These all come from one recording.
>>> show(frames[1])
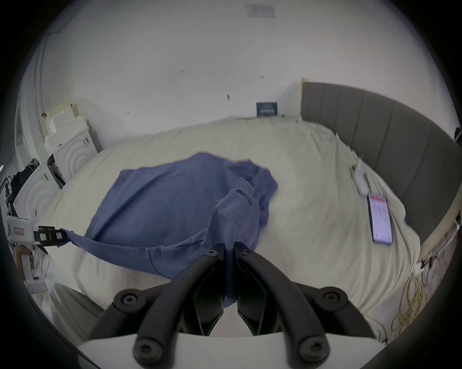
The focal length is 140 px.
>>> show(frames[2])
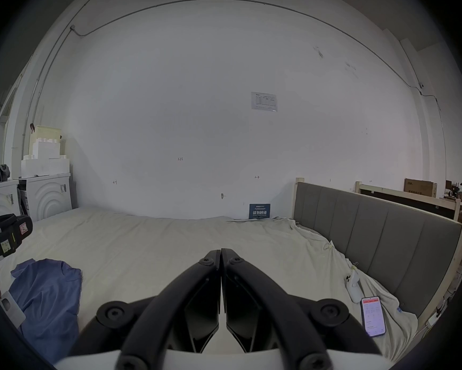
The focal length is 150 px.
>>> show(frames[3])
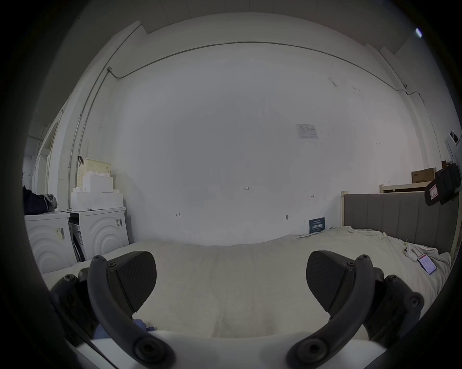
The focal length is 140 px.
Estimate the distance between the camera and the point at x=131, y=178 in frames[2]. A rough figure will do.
1106 mm
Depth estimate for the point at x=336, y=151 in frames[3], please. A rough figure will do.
1112 mm
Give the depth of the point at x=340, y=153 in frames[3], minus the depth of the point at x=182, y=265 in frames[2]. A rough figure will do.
580 mm
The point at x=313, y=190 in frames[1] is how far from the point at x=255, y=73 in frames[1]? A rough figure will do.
992 mm
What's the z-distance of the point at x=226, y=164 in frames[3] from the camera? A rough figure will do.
1182 mm
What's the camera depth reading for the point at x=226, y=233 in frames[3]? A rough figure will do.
1130 mm
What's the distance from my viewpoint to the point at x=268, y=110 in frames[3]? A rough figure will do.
1190 mm
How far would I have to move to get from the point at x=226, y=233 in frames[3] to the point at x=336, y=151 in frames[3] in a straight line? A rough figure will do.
1352 mm
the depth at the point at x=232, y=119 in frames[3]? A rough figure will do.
1210 mm
